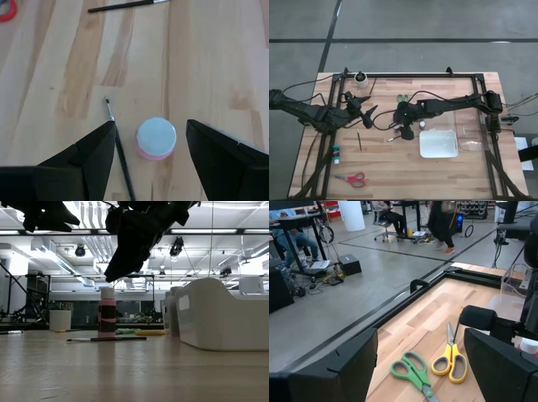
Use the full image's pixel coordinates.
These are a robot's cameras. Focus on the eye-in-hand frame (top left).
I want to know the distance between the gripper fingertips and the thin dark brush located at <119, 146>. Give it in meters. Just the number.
0.122
